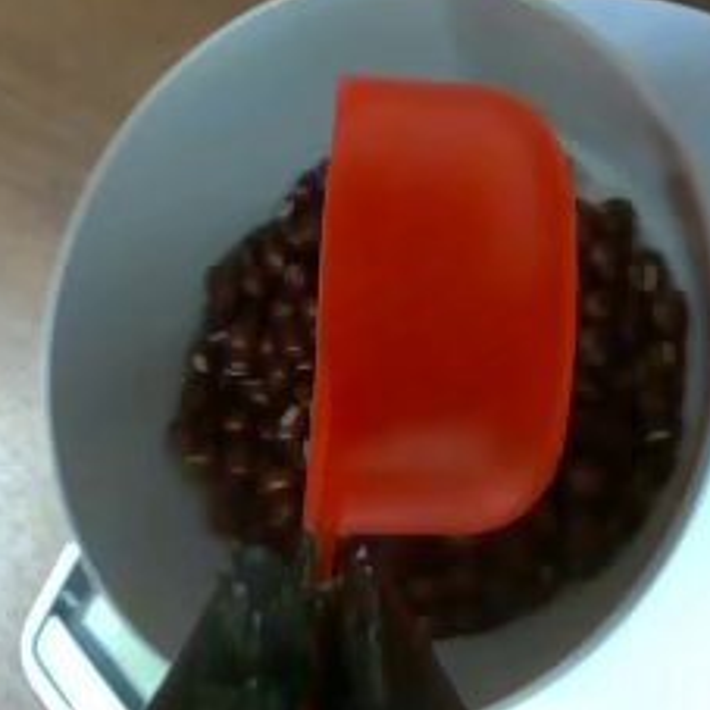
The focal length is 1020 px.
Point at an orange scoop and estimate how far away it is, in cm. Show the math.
Position in the image: (445, 264)
Edges: (431, 534), (462, 84)
Size in the image = √((462 - 431)² + (534 - 84)²) = 451 px
Physical size ≈ 5.2 cm
Depth = focal length · physical size / size in the image = 1020 · 5.2 / 451 = 11.8 cm
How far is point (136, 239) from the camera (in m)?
0.185
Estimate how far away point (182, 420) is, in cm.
18.6
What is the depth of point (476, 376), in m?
0.111
